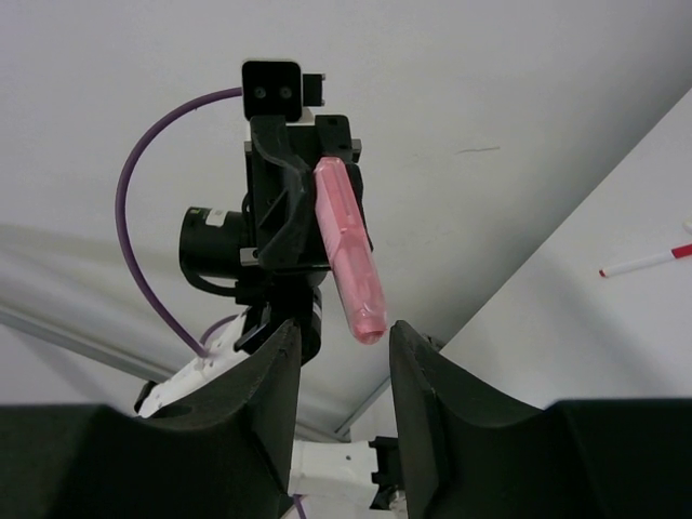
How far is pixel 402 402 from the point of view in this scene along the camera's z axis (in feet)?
0.369

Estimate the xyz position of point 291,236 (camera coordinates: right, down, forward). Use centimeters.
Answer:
(-3.2, -1.5, 21.9)

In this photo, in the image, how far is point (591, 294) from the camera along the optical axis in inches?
23.24

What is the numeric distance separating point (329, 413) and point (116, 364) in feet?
1.566

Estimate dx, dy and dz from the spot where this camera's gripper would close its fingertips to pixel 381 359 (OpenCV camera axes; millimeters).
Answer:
(63, 189, 796)

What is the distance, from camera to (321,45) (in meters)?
0.627

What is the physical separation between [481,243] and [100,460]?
0.828m

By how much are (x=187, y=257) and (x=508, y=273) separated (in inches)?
27.02

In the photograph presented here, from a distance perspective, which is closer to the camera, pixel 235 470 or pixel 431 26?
pixel 235 470

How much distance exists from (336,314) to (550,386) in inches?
16.91

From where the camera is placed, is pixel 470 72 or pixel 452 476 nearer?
pixel 452 476

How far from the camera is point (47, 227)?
73.5 centimetres

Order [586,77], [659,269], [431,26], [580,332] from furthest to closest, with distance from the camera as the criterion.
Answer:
[586,77], [431,26], [580,332], [659,269]

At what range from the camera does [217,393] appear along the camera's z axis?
84 millimetres

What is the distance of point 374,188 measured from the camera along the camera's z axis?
74.6 cm

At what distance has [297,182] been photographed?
0.196 meters

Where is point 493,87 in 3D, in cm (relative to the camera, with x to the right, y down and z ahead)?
(22.3, -28.4, 67.5)

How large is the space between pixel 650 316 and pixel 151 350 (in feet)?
2.868

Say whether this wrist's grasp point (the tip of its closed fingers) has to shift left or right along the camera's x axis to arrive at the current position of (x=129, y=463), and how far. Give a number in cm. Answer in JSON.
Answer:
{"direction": "left", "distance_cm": 1.8}

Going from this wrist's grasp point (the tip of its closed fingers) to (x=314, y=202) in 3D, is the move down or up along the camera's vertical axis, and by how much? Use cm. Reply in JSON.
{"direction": "up", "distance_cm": 4.9}

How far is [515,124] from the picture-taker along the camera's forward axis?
0.707 m

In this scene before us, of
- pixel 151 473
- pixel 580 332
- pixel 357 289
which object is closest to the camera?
pixel 151 473

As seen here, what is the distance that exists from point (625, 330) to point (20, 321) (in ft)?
3.206

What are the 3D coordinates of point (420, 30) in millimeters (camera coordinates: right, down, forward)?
(98, -347, 627)

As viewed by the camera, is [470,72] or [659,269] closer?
[659,269]

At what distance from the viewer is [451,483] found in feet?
0.205

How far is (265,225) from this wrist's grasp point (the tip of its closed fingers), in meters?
0.121
